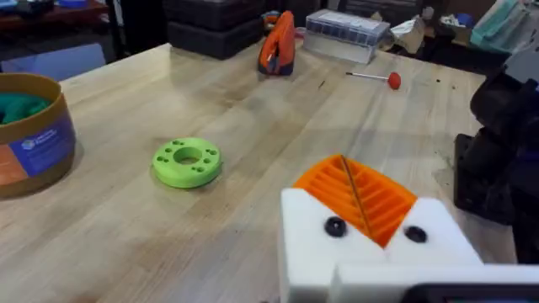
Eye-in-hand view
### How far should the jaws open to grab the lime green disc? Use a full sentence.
The estimated width of the lime green disc is 0.087 meters.

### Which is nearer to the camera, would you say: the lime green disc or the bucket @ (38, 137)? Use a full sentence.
The nearer to the camera, of the lime green disc and the bucket @ (38, 137), is the bucket.

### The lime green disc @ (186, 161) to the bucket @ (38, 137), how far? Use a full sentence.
A string stretched from the lime green disc @ (186, 161) to the bucket @ (38, 137) would measure 0.169 meters.

